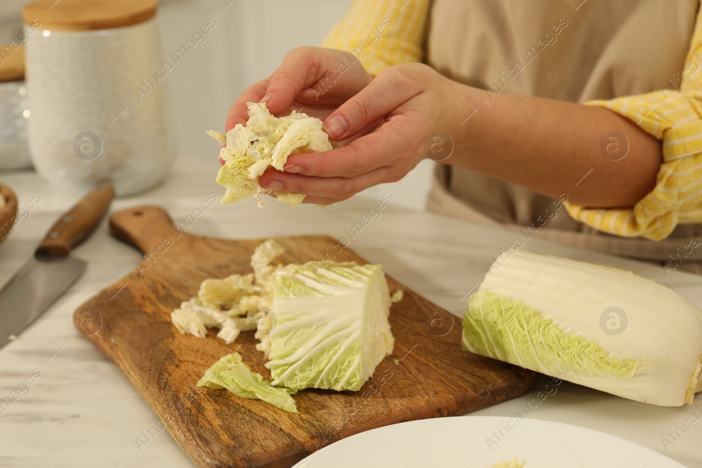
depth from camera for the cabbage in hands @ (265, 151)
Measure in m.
Roughly 0.692 metres from the viewpoint.

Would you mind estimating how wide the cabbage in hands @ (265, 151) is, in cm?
9.0 centimetres or so.

